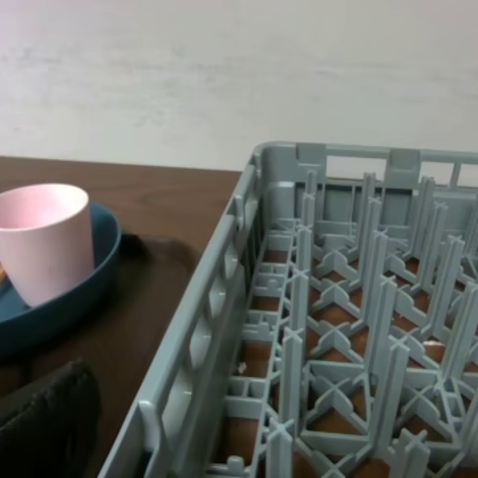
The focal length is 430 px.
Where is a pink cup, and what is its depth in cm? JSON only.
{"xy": [32, 251], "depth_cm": 29.9}
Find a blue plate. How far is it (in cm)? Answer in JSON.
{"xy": [8, 327], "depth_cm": 27.9}
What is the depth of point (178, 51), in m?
0.533
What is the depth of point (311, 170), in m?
0.424
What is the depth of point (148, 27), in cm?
52.3
